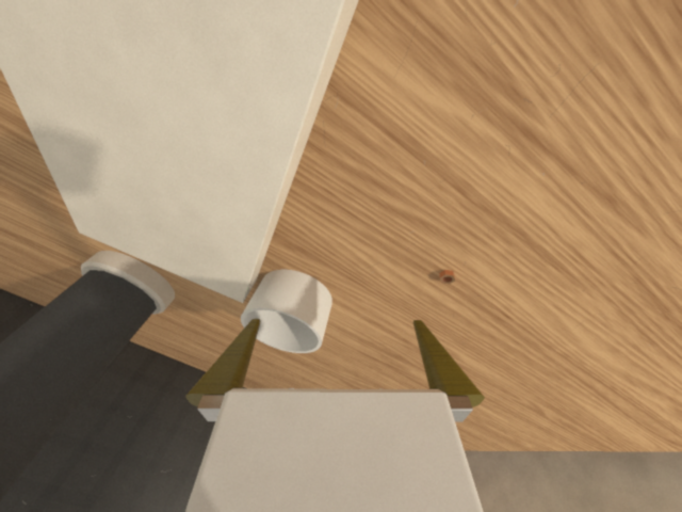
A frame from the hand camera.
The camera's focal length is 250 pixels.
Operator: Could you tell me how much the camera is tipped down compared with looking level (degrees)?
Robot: 44°
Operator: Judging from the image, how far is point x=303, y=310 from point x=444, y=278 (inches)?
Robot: 4.3 inches
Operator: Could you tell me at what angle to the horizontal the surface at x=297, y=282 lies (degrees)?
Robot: 89°
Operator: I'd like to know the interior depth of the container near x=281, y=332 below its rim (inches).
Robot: 1.5 inches
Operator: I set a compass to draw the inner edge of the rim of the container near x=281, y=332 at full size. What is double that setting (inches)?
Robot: 2.6 inches
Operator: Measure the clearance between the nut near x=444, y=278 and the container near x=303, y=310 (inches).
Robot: 3.8 inches
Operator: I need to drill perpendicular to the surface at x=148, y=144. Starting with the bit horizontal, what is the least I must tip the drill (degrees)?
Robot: 90°
